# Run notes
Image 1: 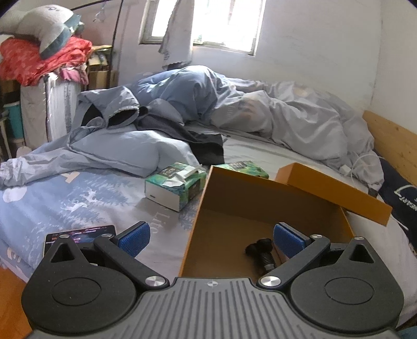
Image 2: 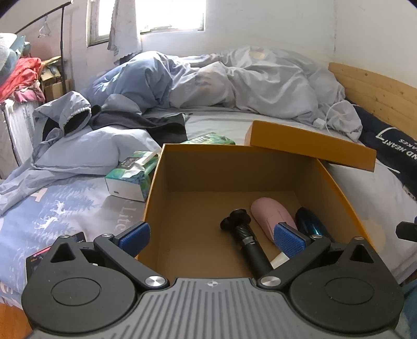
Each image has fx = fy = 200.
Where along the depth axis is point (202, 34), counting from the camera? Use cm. 110.1
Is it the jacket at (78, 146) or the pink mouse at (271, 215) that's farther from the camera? jacket
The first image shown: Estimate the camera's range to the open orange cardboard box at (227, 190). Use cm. 39.3
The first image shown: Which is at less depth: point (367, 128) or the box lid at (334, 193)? box lid at (334, 193)
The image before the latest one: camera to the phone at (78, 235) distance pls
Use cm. 28.8
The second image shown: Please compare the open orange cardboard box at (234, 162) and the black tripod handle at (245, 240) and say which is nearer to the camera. black tripod handle
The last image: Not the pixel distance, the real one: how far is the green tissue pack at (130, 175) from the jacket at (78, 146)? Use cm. 24.7
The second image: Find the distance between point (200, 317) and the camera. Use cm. 4.5
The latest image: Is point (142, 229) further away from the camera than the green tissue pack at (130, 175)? no
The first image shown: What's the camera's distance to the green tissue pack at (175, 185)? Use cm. 39.9
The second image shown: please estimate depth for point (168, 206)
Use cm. 36.2
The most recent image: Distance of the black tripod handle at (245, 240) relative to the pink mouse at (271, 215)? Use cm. 7.7
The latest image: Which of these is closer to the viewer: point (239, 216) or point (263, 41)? point (239, 216)
